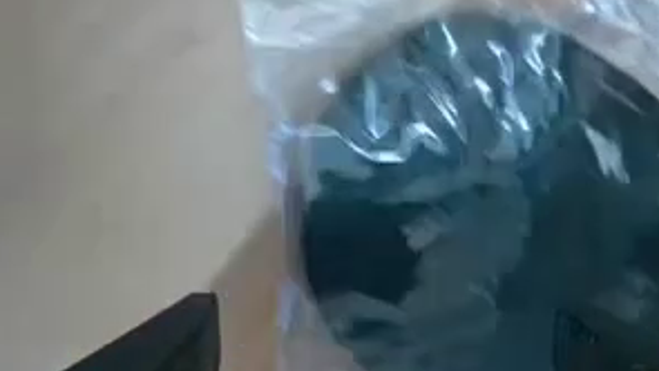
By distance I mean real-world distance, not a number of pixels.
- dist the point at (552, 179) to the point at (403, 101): 3.5 cm
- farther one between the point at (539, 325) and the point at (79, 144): the point at (539, 325)
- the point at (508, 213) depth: 14.1 cm
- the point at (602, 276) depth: 14.9 cm
